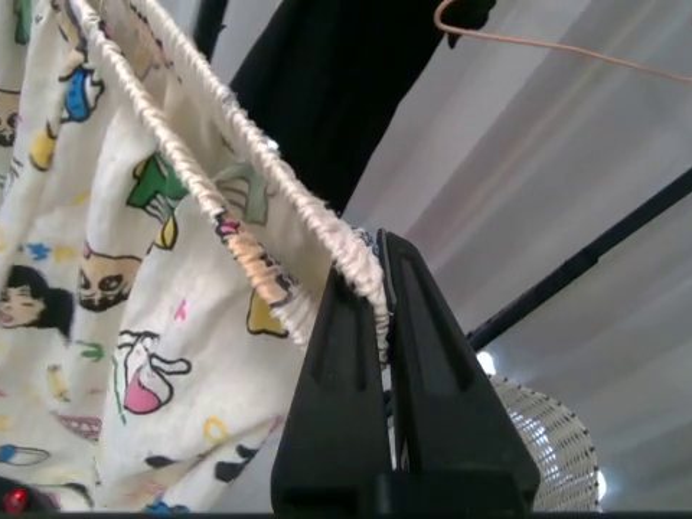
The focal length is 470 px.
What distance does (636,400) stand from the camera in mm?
1135

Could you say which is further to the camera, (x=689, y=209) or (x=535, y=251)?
(x=535, y=251)

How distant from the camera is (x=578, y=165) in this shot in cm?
102.5

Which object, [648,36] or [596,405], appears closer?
[648,36]

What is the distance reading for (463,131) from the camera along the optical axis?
1158mm

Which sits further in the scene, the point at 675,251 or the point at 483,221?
the point at 483,221

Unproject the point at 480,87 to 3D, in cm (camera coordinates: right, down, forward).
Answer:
(31.1, -40.1, 108.6)

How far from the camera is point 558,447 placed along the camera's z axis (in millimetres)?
849

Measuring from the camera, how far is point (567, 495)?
0.790m

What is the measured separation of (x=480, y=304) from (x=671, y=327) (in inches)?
17.43

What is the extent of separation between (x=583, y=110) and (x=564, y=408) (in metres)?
0.602

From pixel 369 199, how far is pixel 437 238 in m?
0.237

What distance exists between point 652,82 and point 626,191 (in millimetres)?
216

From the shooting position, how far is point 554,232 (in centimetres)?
111.9

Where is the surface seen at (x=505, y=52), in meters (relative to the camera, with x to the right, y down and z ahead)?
(0.346, -0.451, 1.018)

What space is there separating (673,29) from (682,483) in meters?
1.027

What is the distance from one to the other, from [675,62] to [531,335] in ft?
2.288

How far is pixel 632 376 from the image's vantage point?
1119mm

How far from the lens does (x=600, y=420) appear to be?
3.988 ft

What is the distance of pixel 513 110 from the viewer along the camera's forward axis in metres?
1.064

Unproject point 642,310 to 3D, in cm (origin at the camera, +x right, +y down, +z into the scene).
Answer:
(66.3, 11.4, 105.5)
